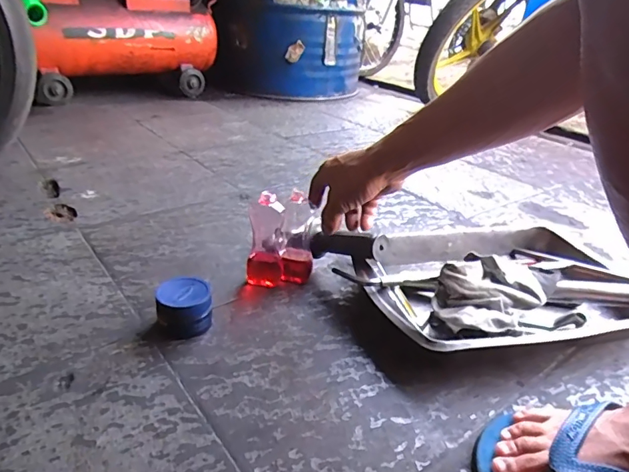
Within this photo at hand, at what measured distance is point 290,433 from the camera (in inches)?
16.43

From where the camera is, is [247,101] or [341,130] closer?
[341,130]

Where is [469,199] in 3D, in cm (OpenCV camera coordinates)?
(31.1, -7.3, 93.2)

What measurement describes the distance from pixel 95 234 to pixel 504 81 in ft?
2.001

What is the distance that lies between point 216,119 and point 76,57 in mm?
532

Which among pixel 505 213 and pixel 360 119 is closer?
pixel 505 213

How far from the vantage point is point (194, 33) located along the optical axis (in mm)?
1603

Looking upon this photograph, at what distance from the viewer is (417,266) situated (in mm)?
682

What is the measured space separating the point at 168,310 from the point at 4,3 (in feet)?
2.014

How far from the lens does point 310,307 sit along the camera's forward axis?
587 millimetres

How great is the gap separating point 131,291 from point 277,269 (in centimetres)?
19.0

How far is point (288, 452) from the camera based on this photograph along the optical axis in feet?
1.316

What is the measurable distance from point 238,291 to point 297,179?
0.426 meters

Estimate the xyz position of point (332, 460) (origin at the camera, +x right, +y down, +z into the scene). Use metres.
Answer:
(0.015, 0.191, 0.397)

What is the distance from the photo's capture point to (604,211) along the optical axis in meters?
0.925

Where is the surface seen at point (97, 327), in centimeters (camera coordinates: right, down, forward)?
(-24.6, 10.3, 52.8)

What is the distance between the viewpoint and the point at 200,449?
39.9cm

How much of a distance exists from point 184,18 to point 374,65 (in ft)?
3.475

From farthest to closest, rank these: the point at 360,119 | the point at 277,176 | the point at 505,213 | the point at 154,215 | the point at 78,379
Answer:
the point at 360,119 → the point at 277,176 → the point at 505,213 → the point at 154,215 → the point at 78,379

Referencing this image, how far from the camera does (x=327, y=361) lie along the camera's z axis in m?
0.504

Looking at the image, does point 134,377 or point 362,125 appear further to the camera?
point 362,125

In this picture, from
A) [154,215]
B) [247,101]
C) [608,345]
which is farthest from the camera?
[247,101]

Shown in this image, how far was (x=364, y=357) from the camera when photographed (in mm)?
511
